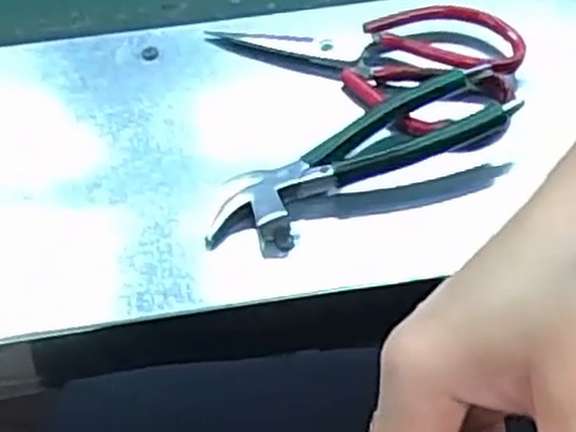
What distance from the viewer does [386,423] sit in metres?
0.221

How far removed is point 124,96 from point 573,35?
0.329 m

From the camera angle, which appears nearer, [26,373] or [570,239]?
[570,239]

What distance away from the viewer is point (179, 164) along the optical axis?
48.6 centimetres

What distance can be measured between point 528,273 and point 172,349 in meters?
0.257

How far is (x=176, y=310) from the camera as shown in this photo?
0.421 metres

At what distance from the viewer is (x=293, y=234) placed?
445 mm

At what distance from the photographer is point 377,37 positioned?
1.725 ft

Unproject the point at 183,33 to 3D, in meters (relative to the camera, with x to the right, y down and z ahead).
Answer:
(-0.071, -0.124, 0.545)

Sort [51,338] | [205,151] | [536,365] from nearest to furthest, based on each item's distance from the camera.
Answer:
[536,365] → [51,338] → [205,151]

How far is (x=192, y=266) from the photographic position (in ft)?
1.441

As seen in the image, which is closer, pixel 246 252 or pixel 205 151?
pixel 246 252

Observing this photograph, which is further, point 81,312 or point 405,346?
point 81,312

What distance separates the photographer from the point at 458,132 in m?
0.457

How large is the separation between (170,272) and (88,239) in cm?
5.6

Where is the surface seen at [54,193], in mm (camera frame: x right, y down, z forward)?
(-138, -13, 480)

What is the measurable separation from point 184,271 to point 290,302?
6.1 centimetres

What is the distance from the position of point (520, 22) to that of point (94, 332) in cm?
37.4

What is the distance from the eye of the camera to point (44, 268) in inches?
17.47

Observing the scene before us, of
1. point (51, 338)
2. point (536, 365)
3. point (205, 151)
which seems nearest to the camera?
point (536, 365)

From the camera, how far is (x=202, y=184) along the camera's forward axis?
472 mm

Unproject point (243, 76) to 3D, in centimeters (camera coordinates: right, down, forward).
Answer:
(-2.9, -9.2, 52.7)

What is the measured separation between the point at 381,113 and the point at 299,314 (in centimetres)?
13.1
